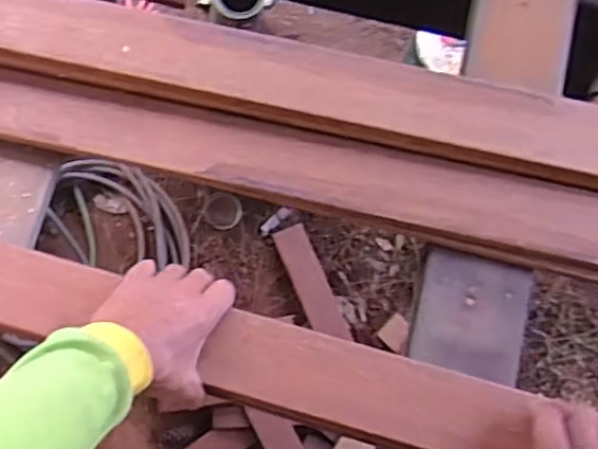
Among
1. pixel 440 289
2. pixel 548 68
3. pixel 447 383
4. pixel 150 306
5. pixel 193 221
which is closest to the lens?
pixel 150 306

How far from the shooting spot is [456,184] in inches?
24.28

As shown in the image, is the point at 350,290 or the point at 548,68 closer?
the point at 548,68

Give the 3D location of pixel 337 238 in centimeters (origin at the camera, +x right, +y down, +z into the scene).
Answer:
(7.1, 3.4, 141.7)

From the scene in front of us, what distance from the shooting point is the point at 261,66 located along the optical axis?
0.585 metres

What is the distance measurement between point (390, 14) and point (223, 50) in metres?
0.851

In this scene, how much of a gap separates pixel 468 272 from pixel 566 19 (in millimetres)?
296

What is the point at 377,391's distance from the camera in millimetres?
521

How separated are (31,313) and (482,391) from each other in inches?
14.00

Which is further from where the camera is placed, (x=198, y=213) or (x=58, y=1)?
(x=198, y=213)

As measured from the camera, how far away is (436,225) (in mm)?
606

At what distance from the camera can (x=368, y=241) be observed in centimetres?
144.7

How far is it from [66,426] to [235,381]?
18.4 centimetres

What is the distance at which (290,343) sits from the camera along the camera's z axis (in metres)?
0.519

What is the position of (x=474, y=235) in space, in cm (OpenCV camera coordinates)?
(14.9, 1.3, 62.0)

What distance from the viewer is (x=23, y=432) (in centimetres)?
28.8

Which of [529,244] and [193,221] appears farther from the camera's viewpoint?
[193,221]

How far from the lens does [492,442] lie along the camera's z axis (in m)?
0.508

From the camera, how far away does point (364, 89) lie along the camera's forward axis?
603mm

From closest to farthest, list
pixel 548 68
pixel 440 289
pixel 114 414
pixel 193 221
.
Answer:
pixel 114 414 → pixel 440 289 → pixel 548 68 → pixel 193 221

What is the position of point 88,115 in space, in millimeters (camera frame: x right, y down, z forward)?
(-191, -98, 573)

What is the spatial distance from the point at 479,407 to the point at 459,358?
70 mm
